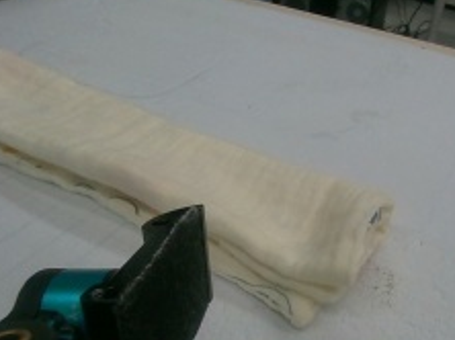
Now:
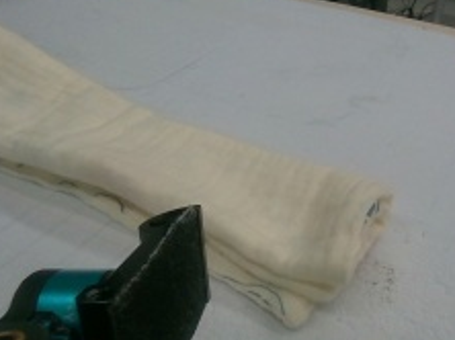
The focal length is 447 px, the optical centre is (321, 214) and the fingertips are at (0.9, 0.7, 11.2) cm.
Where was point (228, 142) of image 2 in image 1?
[238, 151]
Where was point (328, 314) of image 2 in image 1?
[333, 315]
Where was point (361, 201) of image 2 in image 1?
[365, 209]
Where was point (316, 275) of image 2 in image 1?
[322, 277]
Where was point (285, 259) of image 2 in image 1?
[293, 262]
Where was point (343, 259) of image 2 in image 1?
[348, 262]
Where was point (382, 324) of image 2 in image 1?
[382, 326]
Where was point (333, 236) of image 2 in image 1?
[338, 242]
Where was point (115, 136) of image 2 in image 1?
[132, 142]
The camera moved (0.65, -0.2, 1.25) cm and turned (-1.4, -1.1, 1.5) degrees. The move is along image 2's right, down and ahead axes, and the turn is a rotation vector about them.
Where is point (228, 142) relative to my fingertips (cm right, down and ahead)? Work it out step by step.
Match in image 1: (238, 151)
Lens distortion: small
With the camera's turn undone = (238, 151) rotated by (1.4, 1.1, -1.5) degrees = (245, 142)
Disparity in x = 245 − 228 = 17 px
Pixels from centre = 245 − 321 = -76 px
Depth = (focal length × move right − pixels from centre × move ahead) ÷ disparity = (447 × 0.65 − (-76) × 1.25) ÷ 17 = (290.55 − (-95)) ÷ 17 = 385.55 ÷ 17 = 22.7 cm
Right of the camera = (x − centre x) × depth ÷ focal length = (228 − 321) × 22.7 ÷ 447 = -4.7 cm
Down from the camera = (y − centre y) × depth ÷ focal length = (142 − 214) × 22.7 ÷ 447 = -3.7 cm
From the fingertips = (right, down, depth) − fingertips = (-4.7, -3.7, 22.7) − (0.9, 0.7, 11.2) = (-5.6, -4.4, 11.5) cm
Between the fingers? no
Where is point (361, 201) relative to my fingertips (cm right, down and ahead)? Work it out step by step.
Match in image 1: (365, 209)
Lens distortion: small
With the camera's turn undone = (365, 209) rotated by (1.4, 1.1, -1.5) degrees = (373, 197)
Disparity in x = 373 − 361 = 12 px
Pixels from centre = 373 − 321 = 52 px
Depth = (focal length × move right − pixels from centre × move ahead) ÷ disparity = (447 × 0.65 − 52 × 1.25) ÷ 12 = (290.55 − 65) ÷ 12 = 225.55 ÷ 12 = 18.8 cm
Right of the camera = (x − centre x) × depth ÷ focal length = (361 − 321) × 18.8 ÷ 447 = 1.7 cm
Down from the camera = (y − centre y) × depth ÷ focal length = (201 − 214) × 18.8 ÷ 447 = -0.5 cm
From the fingertips = (right, down, depth) − fingertips = (1.7, -0.5, 18.8) − (0.9, 0.7, 11.2) = (0.8, -1.2, 7.6) cm
Between the fingers? no
